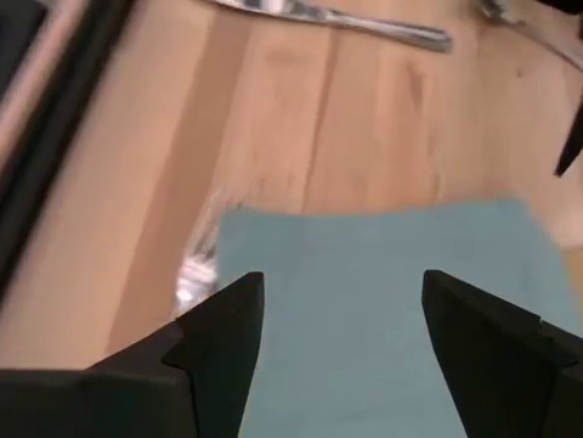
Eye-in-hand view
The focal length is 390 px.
### In which lateral direction, left or right, does the silver spoon at 527,31 sit relative to the gripper? Answer in a sentence.
In this image, the silver spoon at 527,31 sits on the gripper's right.

### Homework: in the wrist camera image, how far above or below the gripper axis is the silver spoon at 527,31 in cm? Answer in a sentence.
The gripper's vertical error to the silver spoon at 527,31, expressed in its own frame, is 10.0 cm up.

### How far to go forward till I'm level with the silver spoon at 527,31 in cm? Answer in a sentence.
Along the gripper's pointing direction, the silver spoon at 527,31 lies ahead of the fingertips by 31.0 cm.

